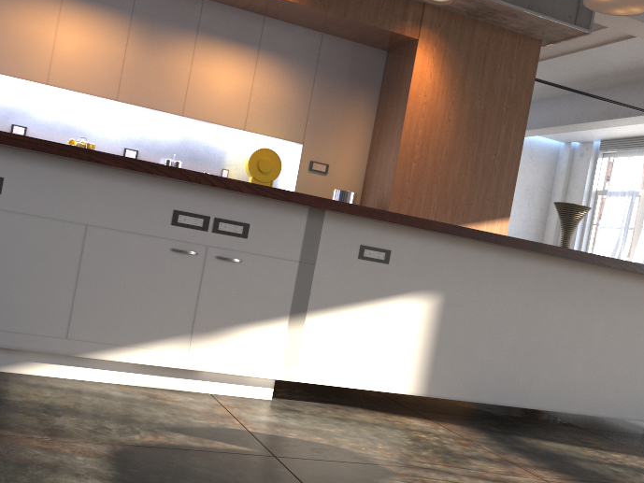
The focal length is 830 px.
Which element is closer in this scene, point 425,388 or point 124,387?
point 124,387

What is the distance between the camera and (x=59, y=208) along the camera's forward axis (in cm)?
342

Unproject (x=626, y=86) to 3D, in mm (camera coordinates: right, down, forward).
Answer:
(4511, -2296, 12254)

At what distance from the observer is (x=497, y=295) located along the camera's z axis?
13.7 ft

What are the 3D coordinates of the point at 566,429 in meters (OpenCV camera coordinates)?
(1.35, 1.03, 4.51)

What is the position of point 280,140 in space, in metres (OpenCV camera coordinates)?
(-0.33, -0.80, 6.59)

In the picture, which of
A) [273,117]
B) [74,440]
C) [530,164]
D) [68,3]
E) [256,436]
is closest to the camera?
[74,440]

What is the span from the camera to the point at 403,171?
248 inches

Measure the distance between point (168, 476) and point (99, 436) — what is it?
41 cm

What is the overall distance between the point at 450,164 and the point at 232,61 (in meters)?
1.86

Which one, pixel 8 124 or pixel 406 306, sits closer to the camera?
pixel 406 306

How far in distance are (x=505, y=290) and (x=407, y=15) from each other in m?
2.84

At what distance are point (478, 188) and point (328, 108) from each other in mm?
1347

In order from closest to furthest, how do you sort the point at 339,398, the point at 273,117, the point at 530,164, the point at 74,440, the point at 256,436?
the point at 74,440, the point at 256,436, the point at 339,398, the point at 273,117, the point at 530,164

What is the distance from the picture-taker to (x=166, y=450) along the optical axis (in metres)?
2.66

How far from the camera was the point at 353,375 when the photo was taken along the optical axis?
392 cm

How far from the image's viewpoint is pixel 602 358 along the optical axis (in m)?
4.44

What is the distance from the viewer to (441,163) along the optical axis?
21.0 ft

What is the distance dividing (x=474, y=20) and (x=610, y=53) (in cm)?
521

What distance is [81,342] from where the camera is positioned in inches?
137

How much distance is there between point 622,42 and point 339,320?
313 inches

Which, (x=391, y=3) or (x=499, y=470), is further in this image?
(x=391, y=3)

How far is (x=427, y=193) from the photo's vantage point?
20.9 feet
